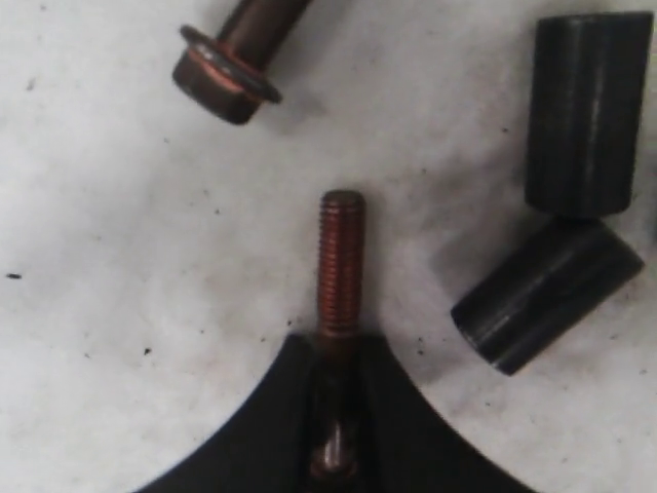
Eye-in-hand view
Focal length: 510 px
The spot at x=437, y=437 appears at a camera distance of 2.9 inches.
The spot at x=205, y=103 appears at a camera distance of 3.5 inches.
The spot at x=183, y=383 appears at a camera distance of 5.0 inches.
The spot at x=423, y=438 appears at a camera distance of 2.9 inches.
The spot at x=227, y=50 appears at a camera distance of 3.4 inches.
The spot at x=403, y=109 appears at a camera distance of 3.9 inches.
The spot at x=391, y=195 lies at a distance from the spot at x=227, y=50 of about 1.7 inches.
